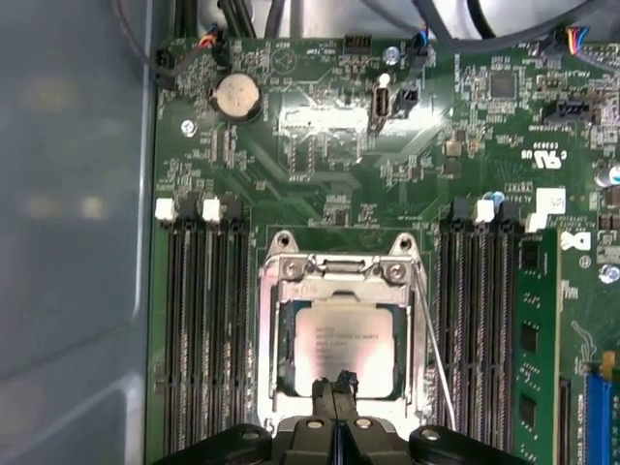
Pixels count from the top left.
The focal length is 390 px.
Give me the range from the camera to the round silver coin battery. (in mm)
Answer:
176mm
Give a pixel on the green memory module, and its distance along the optical axis in mm.
Answer:
x=535, y=329, 155mm
Distance of the spot at x=326, y=100 from the lens (mm)?
Answer:
181mm
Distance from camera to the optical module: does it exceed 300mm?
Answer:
Not in frame
